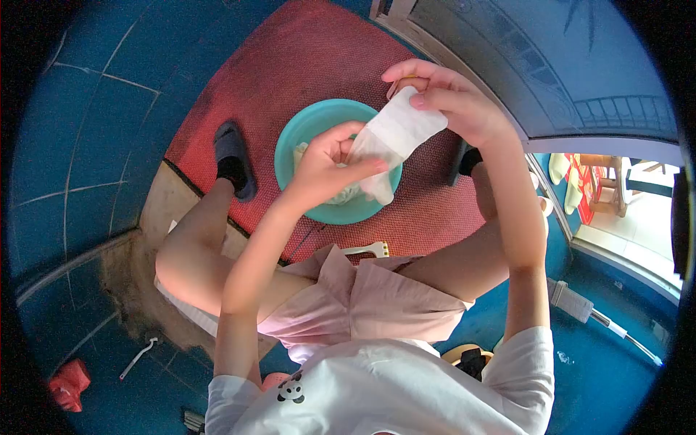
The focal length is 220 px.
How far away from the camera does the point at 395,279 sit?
41.9 cm

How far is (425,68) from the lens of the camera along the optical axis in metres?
0.167

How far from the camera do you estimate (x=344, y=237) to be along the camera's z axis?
0.735 m

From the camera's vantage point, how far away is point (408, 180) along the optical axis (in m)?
0.677

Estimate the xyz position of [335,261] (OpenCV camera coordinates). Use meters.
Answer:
(-0.027, 0.087, 0.491)

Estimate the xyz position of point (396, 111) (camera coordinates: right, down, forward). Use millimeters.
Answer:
(45, -104, 186)

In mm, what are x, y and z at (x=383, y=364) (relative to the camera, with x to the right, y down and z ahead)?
(37, 150, 199)

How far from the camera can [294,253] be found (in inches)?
28.85

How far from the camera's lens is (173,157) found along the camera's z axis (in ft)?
1.995

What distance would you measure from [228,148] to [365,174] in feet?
2.034

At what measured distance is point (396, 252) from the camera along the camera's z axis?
769 mm

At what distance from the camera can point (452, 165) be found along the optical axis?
2.133ft

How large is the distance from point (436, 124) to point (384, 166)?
0.067 m

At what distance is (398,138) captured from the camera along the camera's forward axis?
20.7 centimetres

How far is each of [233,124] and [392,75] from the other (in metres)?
0.651

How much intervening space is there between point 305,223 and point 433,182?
43.7 centimetres
